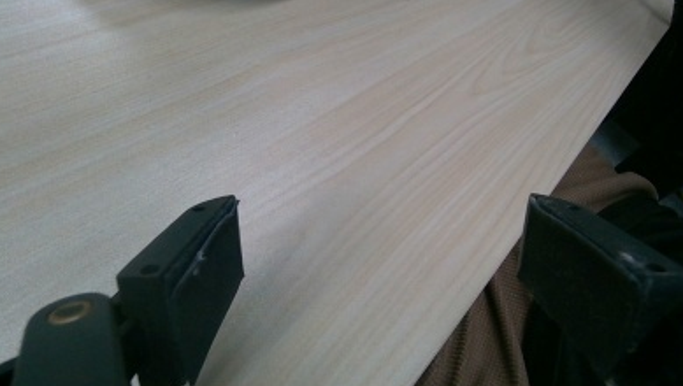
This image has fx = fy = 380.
(1) Range to the spot at (473, 192)? Report lengths in cm. Number only.
Solution: 19.2
(2) What's the camera depth reading for the spot at (536, 267)? Report lengths in cm. Number only.
Solution: 9.0
(3) If you measured straight from the spot at (280, 132) to the spot at (552, 51) with a ruler, what would you get? Report lengths in cm. Number only.
Solution: 23.3
(4) How much farther away does the spot at (280, 132) sit than the spot at (95, 383)? Report lengths in cm. Number only.
Solution: 12.2
